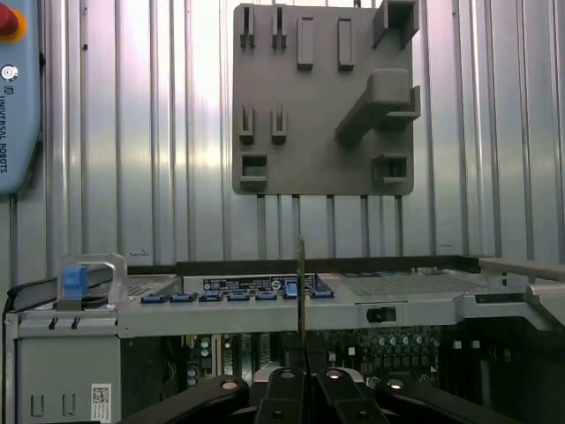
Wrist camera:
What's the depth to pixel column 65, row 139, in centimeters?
39.3 centimeters
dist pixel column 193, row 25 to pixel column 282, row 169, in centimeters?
19.8 centimeters
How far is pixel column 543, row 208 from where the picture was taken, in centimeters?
41.2 centimeters
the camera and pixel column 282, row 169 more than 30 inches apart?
no
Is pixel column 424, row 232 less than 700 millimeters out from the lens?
yes
